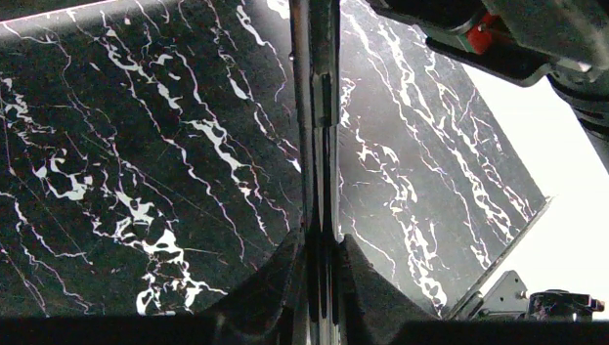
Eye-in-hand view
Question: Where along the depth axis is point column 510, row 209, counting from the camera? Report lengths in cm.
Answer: Its depth is about 58.0 cm.

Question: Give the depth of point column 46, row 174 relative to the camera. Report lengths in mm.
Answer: 355 mm or so.

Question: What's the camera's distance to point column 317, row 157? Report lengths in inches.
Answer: Roughly 4.3 in.

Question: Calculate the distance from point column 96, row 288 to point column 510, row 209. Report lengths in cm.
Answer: Close to 51.8 cm.

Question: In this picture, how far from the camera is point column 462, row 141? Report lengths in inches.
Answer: The depth is 22.7 in.

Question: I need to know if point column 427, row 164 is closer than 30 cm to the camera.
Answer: Nope.

